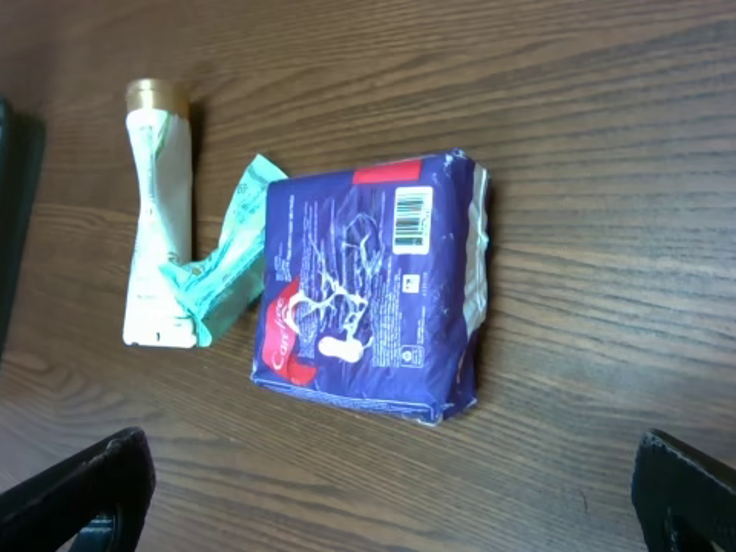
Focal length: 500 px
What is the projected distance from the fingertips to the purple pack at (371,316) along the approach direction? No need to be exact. Roughly 0.14 meters.
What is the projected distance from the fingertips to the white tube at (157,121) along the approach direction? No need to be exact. Roughly 0.33 meters.
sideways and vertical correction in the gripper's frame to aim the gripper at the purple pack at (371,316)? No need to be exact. Left by 0.01 meters / down by 0.05 meters.
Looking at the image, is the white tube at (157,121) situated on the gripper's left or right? Left.
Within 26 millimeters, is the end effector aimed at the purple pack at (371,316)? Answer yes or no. No.
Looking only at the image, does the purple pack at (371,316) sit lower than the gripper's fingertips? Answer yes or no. No.
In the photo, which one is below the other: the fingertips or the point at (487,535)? The point at (487,535).
